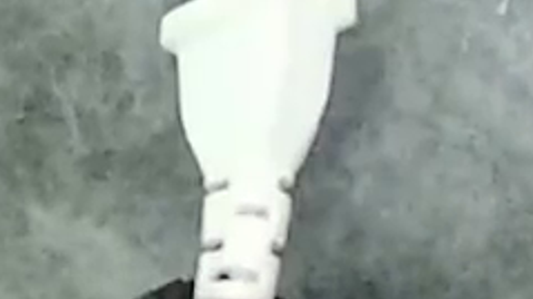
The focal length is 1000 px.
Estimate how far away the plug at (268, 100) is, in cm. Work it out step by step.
Actual size ≈ 1.9 cm
Edges: (180, 74), (323, 117)
Apparent size = √((323 − 180)² + (117 − 74)²) = 149 px
Distance from the camera = focal length × actual size / apparent size = 1000 × 1.9 / 149 = 12.8 cm
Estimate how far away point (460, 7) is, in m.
0.138
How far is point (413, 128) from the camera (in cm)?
13.7
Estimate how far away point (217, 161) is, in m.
0.121
